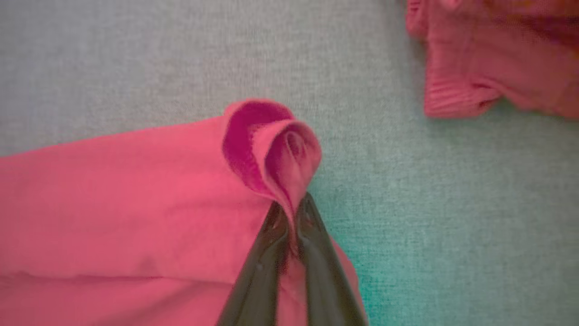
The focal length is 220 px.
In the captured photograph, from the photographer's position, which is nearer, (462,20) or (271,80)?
(462,20)

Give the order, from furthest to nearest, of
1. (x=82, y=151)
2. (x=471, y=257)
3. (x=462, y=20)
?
(x=82, y=151), (x=471, y=257), (x=462, y=20)

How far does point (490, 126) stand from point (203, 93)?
15.6 cm

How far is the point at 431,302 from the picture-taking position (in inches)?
4.29

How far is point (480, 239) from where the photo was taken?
0.357 ft

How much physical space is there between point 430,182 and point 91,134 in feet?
0.643

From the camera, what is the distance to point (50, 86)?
14.1cm

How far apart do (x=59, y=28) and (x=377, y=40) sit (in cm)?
21.8

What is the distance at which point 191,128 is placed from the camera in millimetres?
124

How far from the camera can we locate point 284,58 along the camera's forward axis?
0.126 m

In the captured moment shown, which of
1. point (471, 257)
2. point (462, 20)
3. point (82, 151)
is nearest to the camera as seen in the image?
point (462, 20)

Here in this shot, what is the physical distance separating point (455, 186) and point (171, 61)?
174 mm

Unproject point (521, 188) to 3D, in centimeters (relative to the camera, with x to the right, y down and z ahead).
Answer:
(11.9, 0.4, 10.9)

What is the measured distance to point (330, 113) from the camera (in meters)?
0.120

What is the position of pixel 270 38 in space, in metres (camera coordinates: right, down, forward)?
(-0.011, -0.083, 0.129)

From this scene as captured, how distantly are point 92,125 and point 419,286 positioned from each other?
20.6 centimetres

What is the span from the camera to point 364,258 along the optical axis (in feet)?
0.370

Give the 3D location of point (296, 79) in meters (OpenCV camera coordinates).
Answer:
(0.004, -0.056, 0.124)

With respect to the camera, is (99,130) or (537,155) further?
(99,130)

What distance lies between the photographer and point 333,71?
0.123m

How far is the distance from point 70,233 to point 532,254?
0.248 meters

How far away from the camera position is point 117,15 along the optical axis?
143 millimetres
